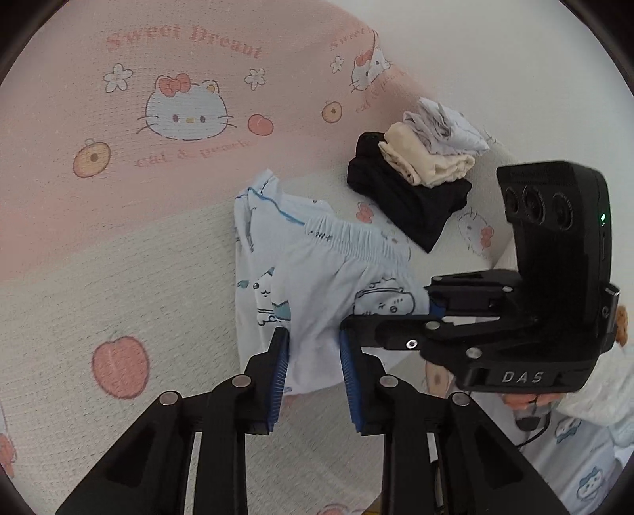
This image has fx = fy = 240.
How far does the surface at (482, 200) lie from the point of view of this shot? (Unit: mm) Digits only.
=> 442
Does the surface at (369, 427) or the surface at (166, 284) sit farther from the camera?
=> surface at (166, 284)
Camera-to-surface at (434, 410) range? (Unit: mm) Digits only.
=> 69
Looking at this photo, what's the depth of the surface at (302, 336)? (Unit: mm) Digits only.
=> 135
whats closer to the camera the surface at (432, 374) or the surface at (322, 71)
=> surface at (432, 374)
